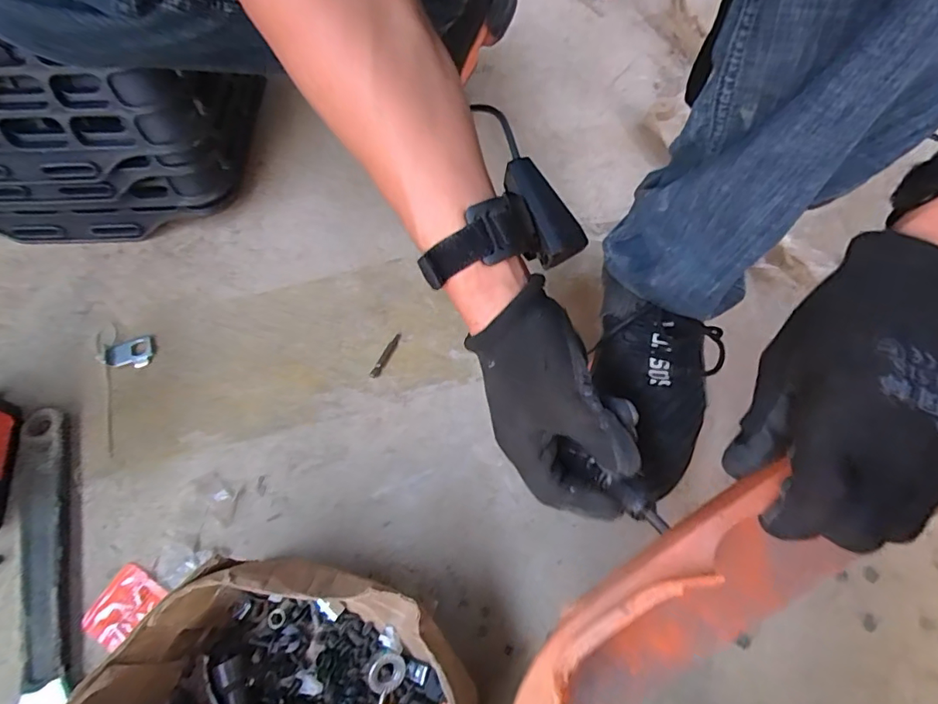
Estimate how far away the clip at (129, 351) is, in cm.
46.9
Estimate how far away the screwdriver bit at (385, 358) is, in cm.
47.5
